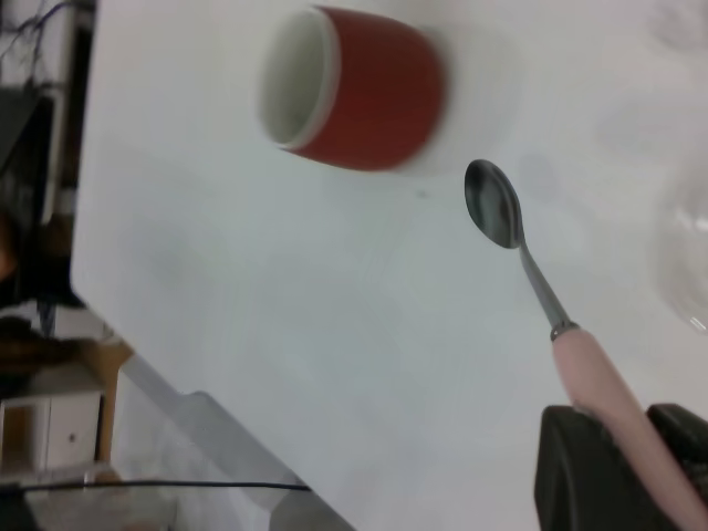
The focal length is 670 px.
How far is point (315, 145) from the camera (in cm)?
37.5
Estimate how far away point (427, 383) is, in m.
0.42
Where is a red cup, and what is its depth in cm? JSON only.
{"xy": [352, 91], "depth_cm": 36.3}
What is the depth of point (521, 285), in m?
0.36
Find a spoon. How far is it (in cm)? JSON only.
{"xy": [595, 387], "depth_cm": 12.5}
